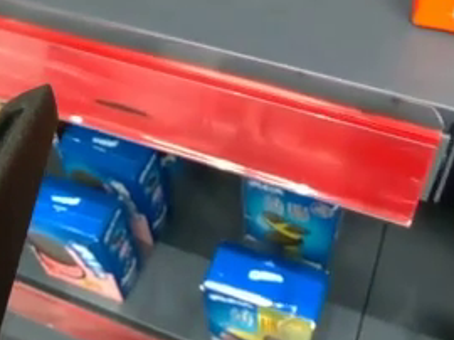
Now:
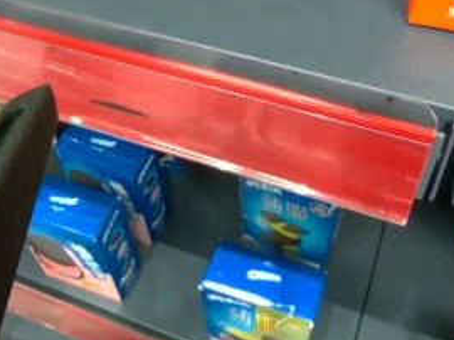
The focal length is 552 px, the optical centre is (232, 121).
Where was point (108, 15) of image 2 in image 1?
[113, 16]
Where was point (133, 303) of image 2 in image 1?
[134, 303]
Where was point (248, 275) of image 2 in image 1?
[249, 275]
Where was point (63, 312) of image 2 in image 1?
[64, 311]
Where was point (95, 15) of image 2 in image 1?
[99, 16]
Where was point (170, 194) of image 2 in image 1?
[171, 194]
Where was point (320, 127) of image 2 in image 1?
[323, 127]
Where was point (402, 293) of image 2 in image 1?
[403, 294]
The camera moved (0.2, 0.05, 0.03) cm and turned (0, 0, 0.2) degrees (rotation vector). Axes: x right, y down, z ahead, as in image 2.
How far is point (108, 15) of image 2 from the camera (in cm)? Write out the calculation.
Match in image 1: (113, 16)
Lens distortion: small
Corrected for the turn = (113, 16) rotated by (0, 0, -0.2) degrees = (113, 16)
Disparity in x = 113 - 108 = 5 px, too small to triangulate
Depth by eye ~ 24.5 cm
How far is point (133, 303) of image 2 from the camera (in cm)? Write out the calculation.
Match in image 1: (134, 303)
Lens distortion: small
Corrected for the turn = (134, 303) rotated by (0, 0, -0.2) degrees = (135, 303)
Disparity in x = 135 - 133 = 2 px, too small to triangulate
Depth by eye ~ 60.2 cm
